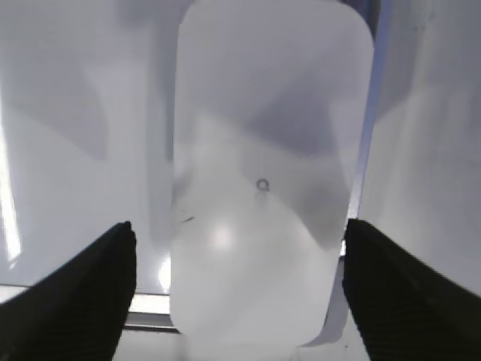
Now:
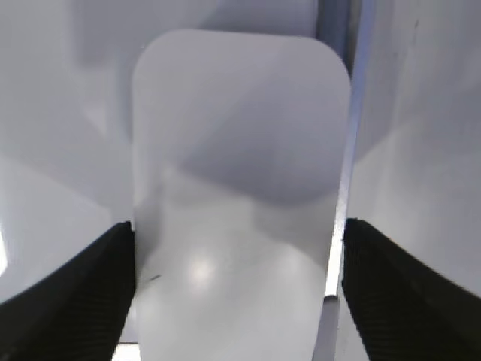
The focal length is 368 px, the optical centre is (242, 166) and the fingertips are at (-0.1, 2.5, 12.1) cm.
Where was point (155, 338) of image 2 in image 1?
[181, 288]
